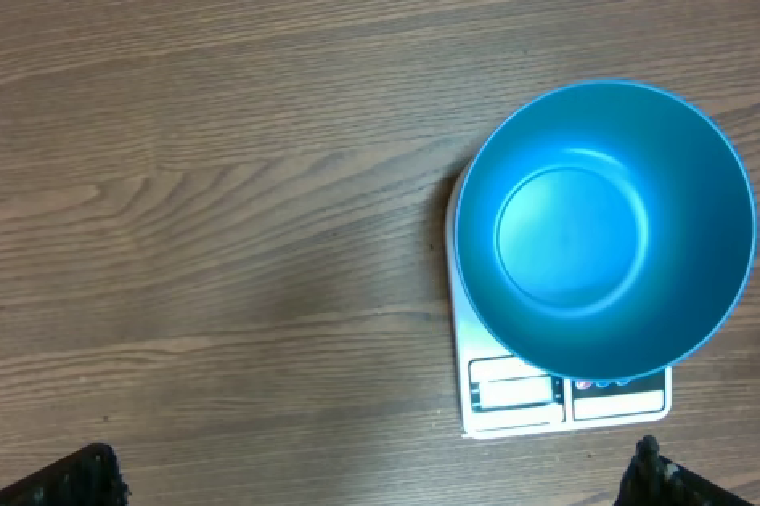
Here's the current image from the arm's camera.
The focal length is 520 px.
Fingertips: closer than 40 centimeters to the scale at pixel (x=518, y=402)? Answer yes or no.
Yes
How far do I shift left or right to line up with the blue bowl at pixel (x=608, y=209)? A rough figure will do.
Right 16 centimeters
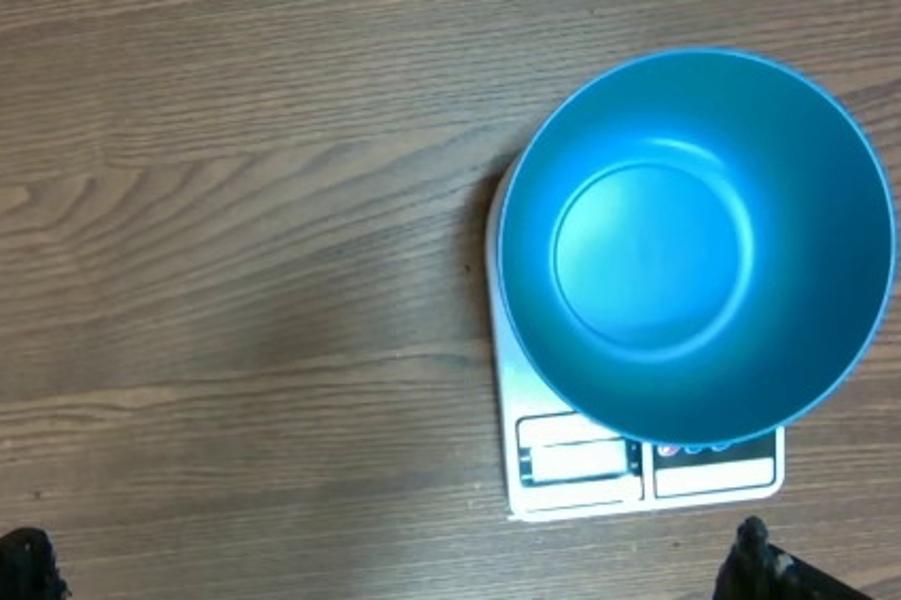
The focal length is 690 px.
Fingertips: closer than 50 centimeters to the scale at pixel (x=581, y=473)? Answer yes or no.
Yes
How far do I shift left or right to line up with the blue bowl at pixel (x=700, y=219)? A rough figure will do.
Right 16 centimeters
